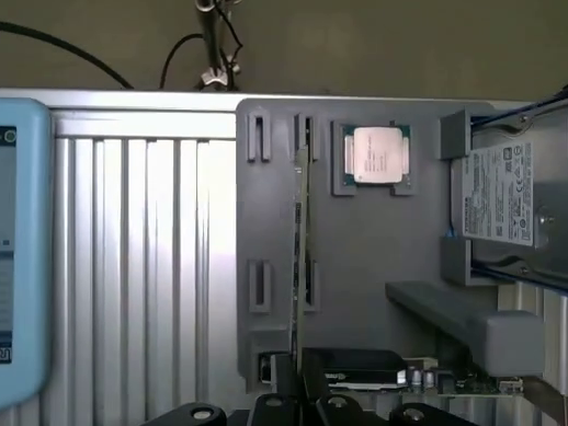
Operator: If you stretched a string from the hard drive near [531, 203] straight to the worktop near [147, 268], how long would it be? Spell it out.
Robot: Twenty-six centimetres.
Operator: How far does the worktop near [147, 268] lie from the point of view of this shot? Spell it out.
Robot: Thirty-three centimetres.
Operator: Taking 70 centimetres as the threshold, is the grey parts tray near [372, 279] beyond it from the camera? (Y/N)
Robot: N.
